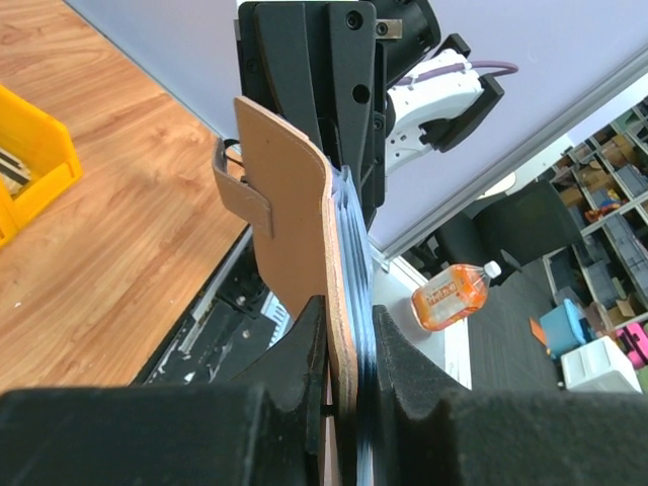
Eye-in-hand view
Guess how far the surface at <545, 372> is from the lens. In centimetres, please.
Roughly 325.1 cm.
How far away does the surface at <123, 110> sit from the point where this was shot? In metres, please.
0.720 m or so.
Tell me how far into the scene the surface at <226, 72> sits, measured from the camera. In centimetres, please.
That's 86.3 cm.
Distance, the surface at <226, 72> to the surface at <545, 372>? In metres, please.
Close to 3.333 m.
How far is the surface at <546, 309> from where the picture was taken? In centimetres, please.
It's roughly 414.1 cm from the lens.
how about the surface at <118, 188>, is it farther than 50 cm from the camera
yes
